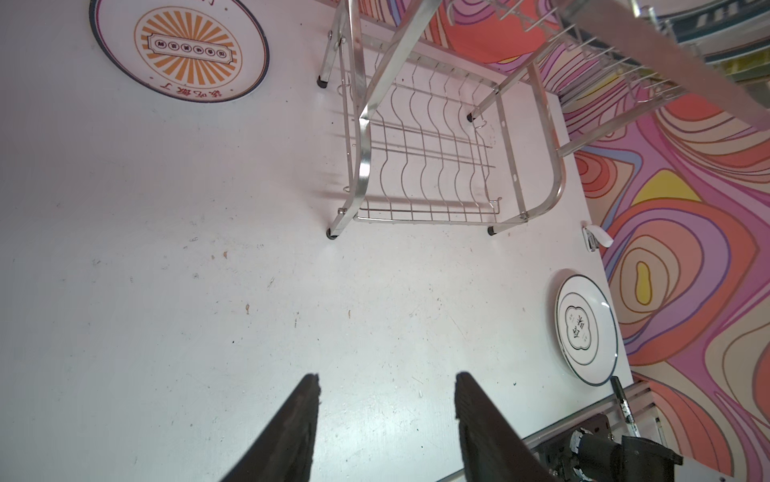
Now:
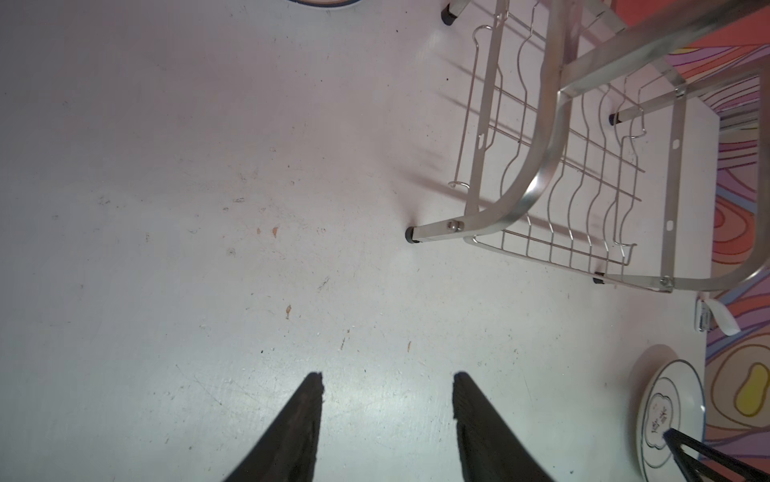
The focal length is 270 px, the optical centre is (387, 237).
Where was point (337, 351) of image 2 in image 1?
[292, 329]
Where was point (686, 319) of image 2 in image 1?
[579, 245]
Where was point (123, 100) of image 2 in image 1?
[98, 193]
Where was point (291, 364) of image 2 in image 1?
[258, 346]
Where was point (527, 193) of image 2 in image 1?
[362, 175]
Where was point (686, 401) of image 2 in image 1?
[596, 307]
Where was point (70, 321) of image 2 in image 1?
[84, 350]
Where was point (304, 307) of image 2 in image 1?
[260, 302]
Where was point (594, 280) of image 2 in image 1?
[489, 233]
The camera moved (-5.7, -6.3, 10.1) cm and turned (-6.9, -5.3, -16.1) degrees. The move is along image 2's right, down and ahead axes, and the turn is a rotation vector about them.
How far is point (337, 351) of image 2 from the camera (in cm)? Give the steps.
Match in image 1: (292, 329)
Lens distortion: small
Corrected for the turn = (292, 329) rotated by (6.9, 5.3, 16.1) degrees = (305, 268)
Parallax in y = 268 − 351 = -83 px
Pixels from centre = 268 − 237 = 31 px
Depth = (focal length × move down − pixels from centre × move ahead) / parallax = (270 × (-6.3) − 31 × 10.1) / (-83) = (-1701 − 313.1) / (-83) = -2014.1 / (-83) = 24.3 cm
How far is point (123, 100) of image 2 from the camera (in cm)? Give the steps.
Match in image 1: (98, 193)
Lens distortion: small, but non-square pixels can throw off triangulation
Depth ≈ 18.8 cm
